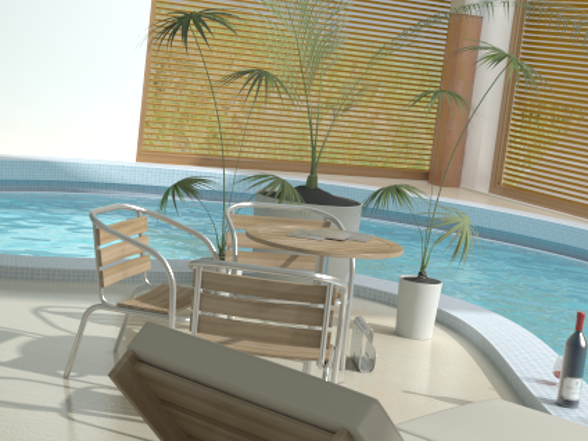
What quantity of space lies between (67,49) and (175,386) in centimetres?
1118

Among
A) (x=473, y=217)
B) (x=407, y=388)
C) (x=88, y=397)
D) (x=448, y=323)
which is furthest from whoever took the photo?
(x=473, y=217)

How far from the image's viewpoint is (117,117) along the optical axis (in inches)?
547

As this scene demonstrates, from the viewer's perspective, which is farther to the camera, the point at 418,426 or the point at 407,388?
the point at 407,388

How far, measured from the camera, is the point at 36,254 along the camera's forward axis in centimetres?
946

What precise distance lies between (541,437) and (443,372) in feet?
8.10

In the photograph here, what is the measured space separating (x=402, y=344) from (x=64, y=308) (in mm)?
1852

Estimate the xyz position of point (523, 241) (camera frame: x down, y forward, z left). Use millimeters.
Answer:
(229, 13013, -2442)

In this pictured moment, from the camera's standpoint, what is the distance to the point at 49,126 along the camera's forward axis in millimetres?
13575

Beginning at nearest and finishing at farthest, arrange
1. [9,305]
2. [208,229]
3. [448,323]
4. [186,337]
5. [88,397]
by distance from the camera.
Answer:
1. [186,337]
2. [88,397]
3. [9,305]
4. [448,323]
5. [208,229]

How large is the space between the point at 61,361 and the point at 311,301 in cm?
157

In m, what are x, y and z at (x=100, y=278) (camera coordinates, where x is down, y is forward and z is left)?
(0.25, 5.30, 0.83)

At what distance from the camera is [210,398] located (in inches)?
106

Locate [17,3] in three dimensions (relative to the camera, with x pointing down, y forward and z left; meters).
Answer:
(-2.31, 13.18, 2.94)

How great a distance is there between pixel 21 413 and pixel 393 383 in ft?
6.18

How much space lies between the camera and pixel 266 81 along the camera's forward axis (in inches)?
253

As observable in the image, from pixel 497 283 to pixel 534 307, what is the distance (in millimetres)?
903

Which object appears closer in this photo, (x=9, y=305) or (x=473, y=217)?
(x=9, y=305)

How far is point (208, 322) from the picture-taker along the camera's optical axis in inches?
184

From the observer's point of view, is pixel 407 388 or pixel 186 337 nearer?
pixel 186 337

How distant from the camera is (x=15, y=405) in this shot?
16.2 ft

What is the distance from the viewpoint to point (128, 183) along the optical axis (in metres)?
13.3

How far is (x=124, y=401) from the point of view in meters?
5.15
